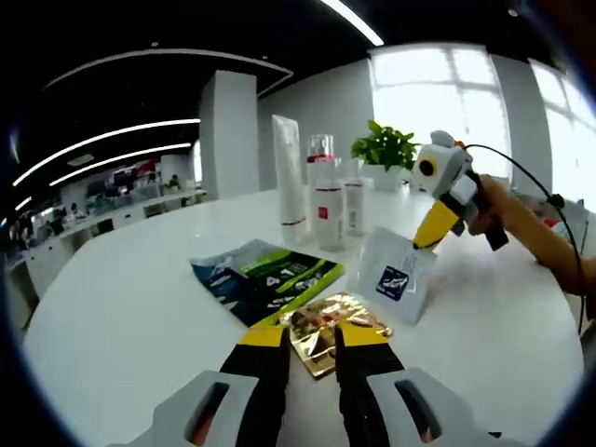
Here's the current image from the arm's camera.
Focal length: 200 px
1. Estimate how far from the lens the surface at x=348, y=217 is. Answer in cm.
30.4 cm
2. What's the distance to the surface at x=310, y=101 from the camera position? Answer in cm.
254.3 cm
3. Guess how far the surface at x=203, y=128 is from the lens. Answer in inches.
91.8 in
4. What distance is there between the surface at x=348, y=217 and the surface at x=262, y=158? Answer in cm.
361.7 cm
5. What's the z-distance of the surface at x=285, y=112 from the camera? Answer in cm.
288.4 cm
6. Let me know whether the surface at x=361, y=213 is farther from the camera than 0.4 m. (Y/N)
N
